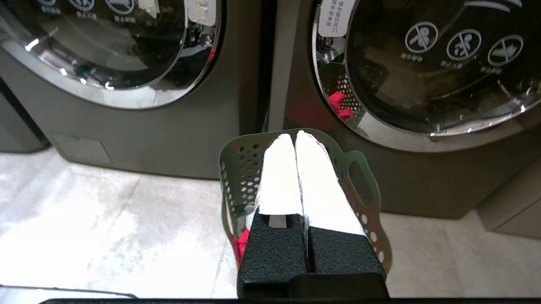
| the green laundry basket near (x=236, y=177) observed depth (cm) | 69 |
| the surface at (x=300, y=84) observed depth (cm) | 59 |
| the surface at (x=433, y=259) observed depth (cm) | 78 |
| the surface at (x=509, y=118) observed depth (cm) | 55 |
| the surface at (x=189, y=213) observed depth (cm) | 82 |
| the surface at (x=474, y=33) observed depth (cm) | 46 |
